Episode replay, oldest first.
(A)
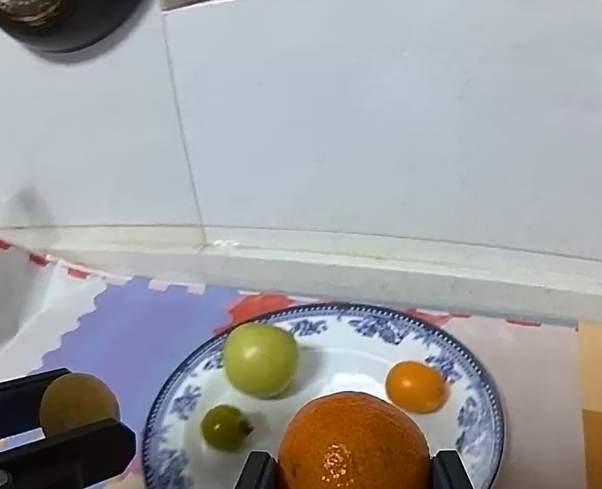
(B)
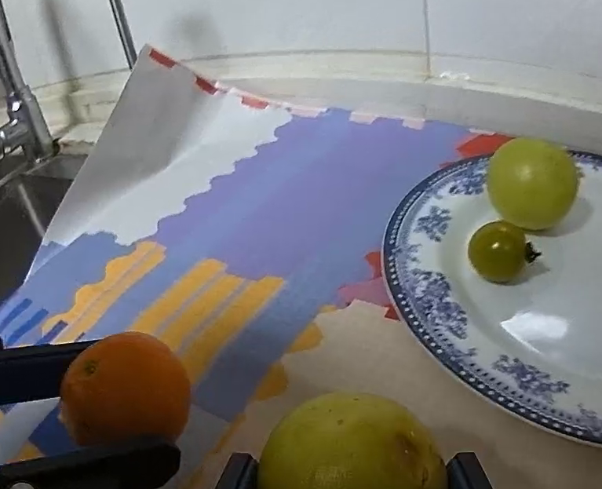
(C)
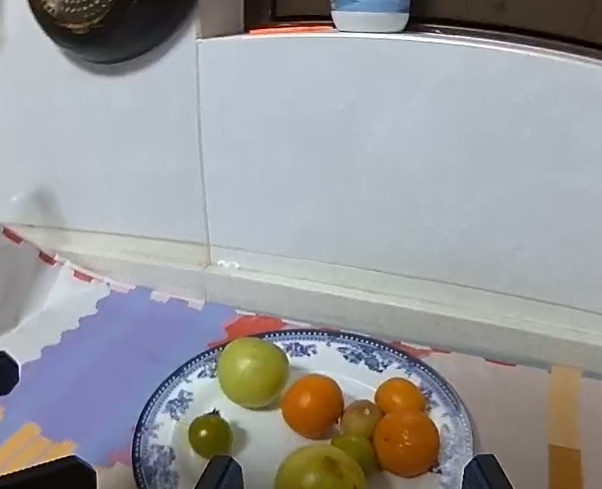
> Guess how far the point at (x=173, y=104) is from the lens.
about 0.401 m
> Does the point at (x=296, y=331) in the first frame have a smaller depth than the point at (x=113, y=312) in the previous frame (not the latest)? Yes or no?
no
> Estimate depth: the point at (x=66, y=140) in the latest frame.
about 0.466 m
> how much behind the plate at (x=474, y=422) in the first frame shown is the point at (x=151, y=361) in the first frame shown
about 0.103 m
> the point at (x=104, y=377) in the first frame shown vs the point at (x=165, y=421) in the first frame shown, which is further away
the point at (x=104, y=377) in the first frame shown
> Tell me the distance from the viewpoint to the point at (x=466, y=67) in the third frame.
about 0.302 m
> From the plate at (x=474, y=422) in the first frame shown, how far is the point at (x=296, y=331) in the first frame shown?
about 0.148 m
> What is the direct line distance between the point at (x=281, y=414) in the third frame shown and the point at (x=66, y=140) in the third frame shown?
about 0.363 m
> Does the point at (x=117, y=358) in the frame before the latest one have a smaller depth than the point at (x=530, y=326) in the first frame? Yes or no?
yes
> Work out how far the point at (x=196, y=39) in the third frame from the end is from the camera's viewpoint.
about 0.332 m
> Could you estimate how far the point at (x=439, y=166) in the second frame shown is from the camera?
about 0.308 m
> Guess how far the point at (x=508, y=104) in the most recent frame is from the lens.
about 0.299 m
